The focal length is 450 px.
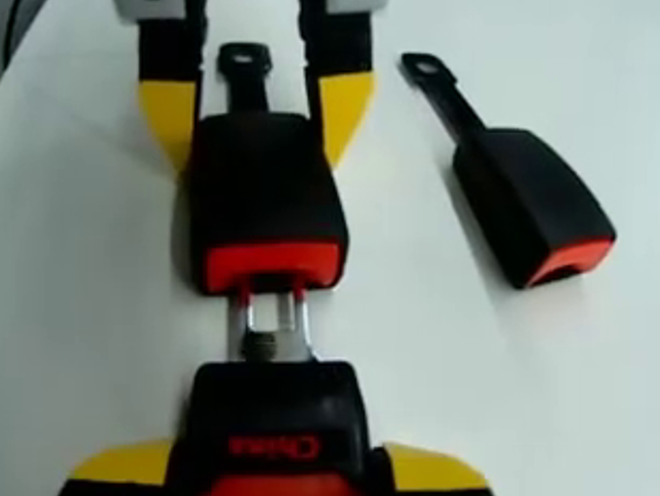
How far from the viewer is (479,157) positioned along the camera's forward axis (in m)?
0.186

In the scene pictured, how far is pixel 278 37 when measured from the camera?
248 mm

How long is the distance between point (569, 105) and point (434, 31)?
105 mm

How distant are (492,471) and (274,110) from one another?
0.593 ft

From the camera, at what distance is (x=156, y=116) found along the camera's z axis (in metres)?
0.148

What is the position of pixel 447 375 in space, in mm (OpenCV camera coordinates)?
(42, 44, 152)

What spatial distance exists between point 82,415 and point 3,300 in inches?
2.22

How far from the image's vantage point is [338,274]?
5.96 inches

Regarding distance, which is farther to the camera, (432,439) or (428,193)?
(428,193)

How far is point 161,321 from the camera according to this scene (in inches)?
5.68

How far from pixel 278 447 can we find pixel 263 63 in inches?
7.57

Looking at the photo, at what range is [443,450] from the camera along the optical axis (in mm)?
137

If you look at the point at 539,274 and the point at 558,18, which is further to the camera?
the point at 558,18

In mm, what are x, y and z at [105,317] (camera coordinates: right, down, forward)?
(-76, 24, 141)

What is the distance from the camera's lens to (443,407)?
0.145m

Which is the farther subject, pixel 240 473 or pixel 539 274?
pixel 539 274

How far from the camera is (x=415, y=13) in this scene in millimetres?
296

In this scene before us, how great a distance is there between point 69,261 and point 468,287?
0.154m

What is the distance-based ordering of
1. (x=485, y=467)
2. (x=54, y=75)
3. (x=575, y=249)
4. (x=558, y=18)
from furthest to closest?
(x=558, y=18), (x=54, y=75), (x=575, y=249), (x=485, y=467)

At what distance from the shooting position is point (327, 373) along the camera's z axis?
0.124 m

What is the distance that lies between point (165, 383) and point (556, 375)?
145mm

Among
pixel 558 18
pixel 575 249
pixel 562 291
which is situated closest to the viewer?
pixel 575 249

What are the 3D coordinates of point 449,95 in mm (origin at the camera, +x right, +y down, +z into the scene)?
(67, -82, 233)
